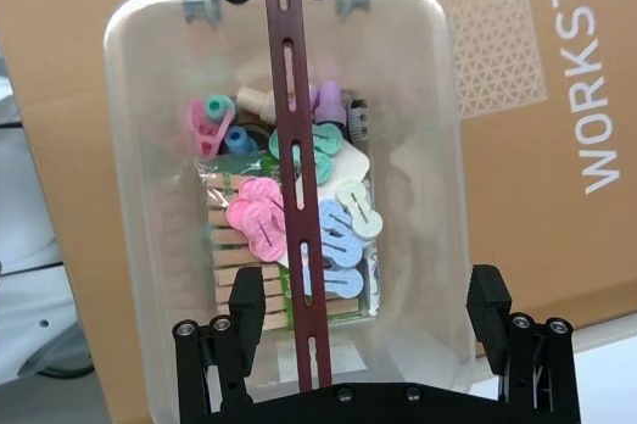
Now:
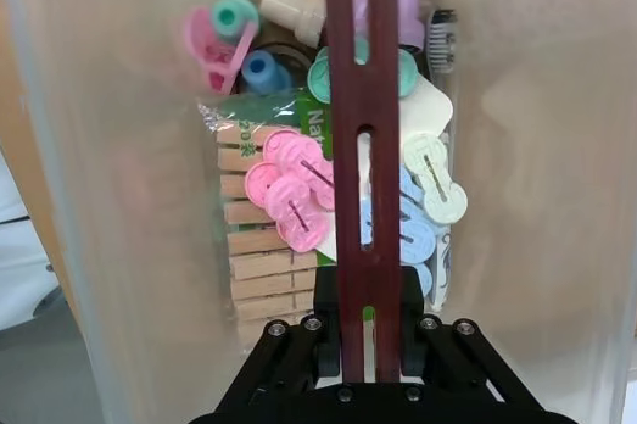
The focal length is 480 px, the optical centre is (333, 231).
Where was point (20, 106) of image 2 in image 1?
[62, 165]
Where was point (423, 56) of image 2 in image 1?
[347, 130]
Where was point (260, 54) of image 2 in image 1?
[236, 128]
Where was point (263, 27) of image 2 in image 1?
[238, 113]
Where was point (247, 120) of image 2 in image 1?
[228, 171]
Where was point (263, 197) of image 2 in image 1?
[239, 221]
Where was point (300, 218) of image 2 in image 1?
[265, 235]
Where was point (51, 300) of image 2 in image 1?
[36, 361]
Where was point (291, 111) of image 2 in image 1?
[258, 166]
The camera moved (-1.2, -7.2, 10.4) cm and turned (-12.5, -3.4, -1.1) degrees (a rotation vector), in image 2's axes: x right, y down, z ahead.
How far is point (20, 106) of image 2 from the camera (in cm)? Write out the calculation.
Match in image 1: (62, 165)
Lens distortion: small
Corrected for the turn = (62, 165) rotated by (12.5, 3.4, 1.1) degrees = (87, 52)
Parallax in x = 87 - 20 = 67 px
Pixels from centre = 87 - 333 = -246 px
Depth = (focal length × move right - pixels from centre × move ahead) / parallax = (480 × (-1.2) - (-246) × 10.4) / 67 = (-576 - (-2558.4)) / 67 = 1982.4 / 67 = 29.6 cm
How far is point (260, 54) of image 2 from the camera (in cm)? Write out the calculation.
Match in image 1: (236, 128)
Lens distortion: small
Corrected for the turn = (236, 128) rotated by (12.5, 3.4, 1.1) degrees = (262, 11)
Parallax in y = 11 - 54 = -43 px
Pixels from centre = 11 - 231 = -220 px
Depth = (focal length × move down - pixels from centre × move ahead) / parallax = (480 × (-7.2) - (-220) × 10.4) / (-43) = (-3456 - (-2288)) / (-43) = -1168 / (-43) = 27.2 cm
